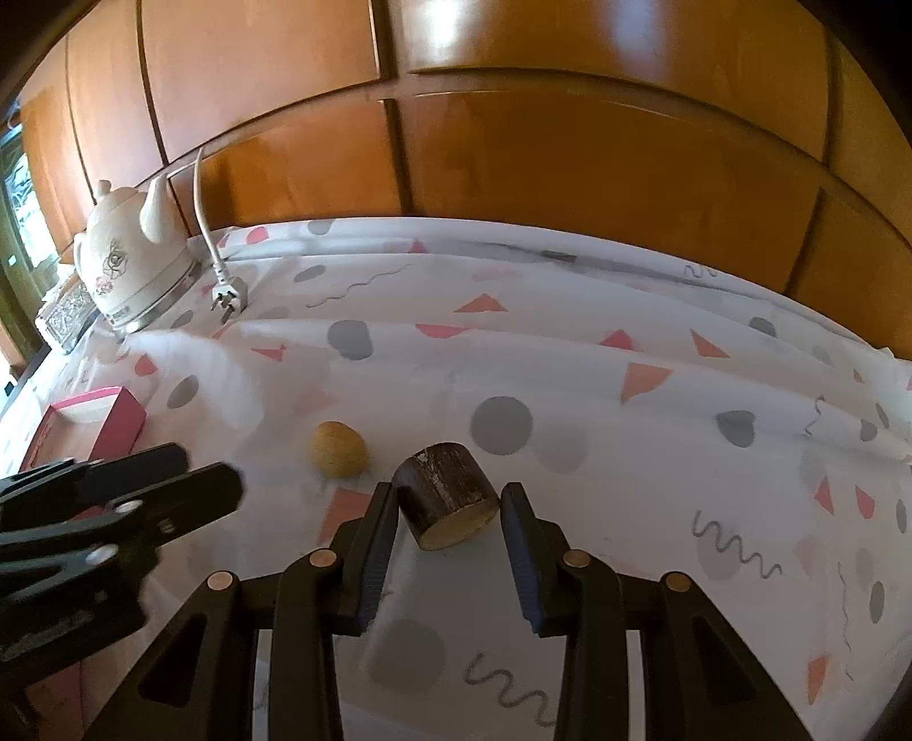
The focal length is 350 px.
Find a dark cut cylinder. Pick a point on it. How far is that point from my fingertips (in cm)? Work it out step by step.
Where the fingertips would meet: at (450, 494), depth ≈ 12.9 cm
Dark cut cylinder: at (448, 497), depth ≈ 10.9 cm
Forward = object depth − fingertip depth = 10.9 − 12.9 = -2.0 cm
Right of the fingertips ≈ -0.1 cm
Down from the fingertips ≈ -0.4 cm
Total distance = √(forward² + right² + down²) = √((-2.0)² + (-0.1)² + (-0.4)²) = 2.0 cm
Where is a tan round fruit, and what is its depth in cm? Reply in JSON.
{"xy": [337, 448], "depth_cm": 14.8}
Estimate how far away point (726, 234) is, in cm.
20.3
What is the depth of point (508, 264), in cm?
25.2
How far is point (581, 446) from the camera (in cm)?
15.9
